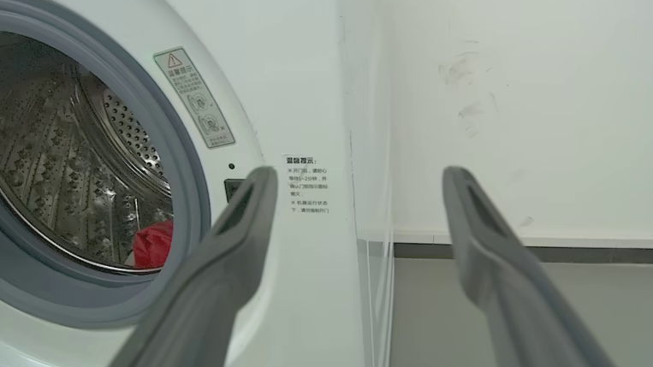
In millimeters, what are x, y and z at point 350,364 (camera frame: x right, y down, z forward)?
(23, 169, 402)

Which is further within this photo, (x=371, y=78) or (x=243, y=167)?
(x=371, y=78)

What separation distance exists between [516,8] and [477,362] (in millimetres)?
688

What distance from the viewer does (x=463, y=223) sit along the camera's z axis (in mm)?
93

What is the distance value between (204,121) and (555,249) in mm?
914

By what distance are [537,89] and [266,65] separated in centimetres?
75.3

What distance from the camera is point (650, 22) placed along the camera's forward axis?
29.48 inches

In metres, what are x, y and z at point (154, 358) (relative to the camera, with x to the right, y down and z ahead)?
(-0.026, 0.027, 0.068)

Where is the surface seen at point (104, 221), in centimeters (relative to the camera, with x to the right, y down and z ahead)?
(-37.6, 6.5, 74.2)

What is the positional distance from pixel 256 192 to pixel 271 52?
20.7 cm

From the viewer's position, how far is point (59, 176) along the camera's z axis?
28.18 inches

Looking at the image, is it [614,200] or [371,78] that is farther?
[614,200]

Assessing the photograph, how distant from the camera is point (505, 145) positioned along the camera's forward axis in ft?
3.004

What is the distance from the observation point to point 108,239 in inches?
28.49

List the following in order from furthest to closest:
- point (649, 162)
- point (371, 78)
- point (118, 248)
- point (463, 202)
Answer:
point (649, 162), point (118, 248), point (371, 78), point (463, 202)

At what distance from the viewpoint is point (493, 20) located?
820 mm

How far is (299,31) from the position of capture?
277mm

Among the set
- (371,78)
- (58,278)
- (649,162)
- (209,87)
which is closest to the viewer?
(209,87)

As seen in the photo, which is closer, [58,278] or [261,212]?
[261,212]

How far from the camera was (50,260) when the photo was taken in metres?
0.543

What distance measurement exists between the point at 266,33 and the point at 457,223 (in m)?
0.228

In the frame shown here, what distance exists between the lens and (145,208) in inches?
30.05

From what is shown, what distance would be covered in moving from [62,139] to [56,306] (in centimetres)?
36.0
